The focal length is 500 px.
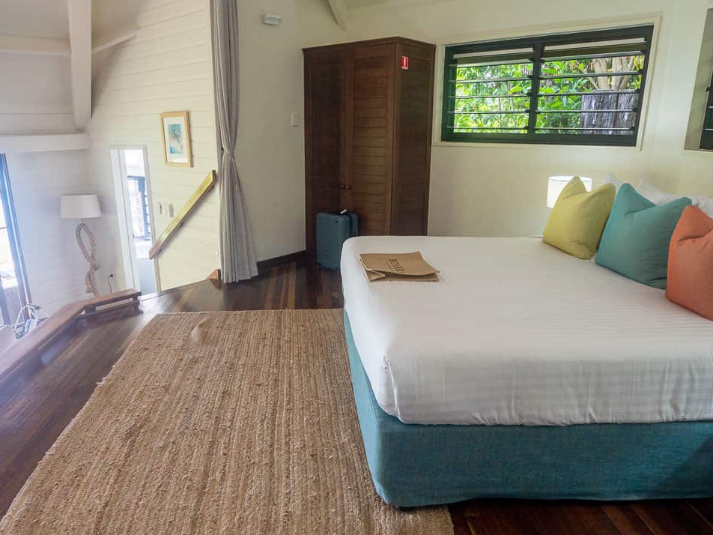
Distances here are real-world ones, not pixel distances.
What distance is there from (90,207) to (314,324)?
3931mm

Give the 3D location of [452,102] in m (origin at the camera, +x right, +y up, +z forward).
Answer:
(0.85, 1.46, 4.52)

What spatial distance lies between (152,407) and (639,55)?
153 inches

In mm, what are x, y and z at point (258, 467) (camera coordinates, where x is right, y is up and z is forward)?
(-377, -771, 1886)

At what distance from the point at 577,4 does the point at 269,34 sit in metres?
2.39

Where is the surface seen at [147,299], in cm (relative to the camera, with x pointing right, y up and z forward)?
(-161, -25, 378)

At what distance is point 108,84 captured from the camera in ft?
17.2

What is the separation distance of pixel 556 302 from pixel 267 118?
3159 mm

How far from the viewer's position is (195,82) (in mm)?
4227

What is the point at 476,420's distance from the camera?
159cm

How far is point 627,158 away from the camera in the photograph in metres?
3.71

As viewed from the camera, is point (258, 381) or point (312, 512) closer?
point (312, 512)

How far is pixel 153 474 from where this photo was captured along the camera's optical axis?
1.83 metres

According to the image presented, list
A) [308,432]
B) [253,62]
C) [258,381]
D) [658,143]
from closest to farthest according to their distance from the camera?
[308,432], [258,381], [658,143], [253,62]

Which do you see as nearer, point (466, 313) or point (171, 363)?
point (466, 313)

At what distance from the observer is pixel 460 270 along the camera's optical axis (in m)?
2.46

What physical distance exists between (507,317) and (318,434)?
92cm

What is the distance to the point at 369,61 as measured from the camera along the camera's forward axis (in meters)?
4.13

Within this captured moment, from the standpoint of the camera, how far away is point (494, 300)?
80.6 inches

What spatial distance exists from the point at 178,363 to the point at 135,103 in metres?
3.31

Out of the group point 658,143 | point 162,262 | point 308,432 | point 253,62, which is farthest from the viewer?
point 162,262

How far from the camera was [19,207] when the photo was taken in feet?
18.6

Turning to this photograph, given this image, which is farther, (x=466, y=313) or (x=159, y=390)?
(x=159, y=390)
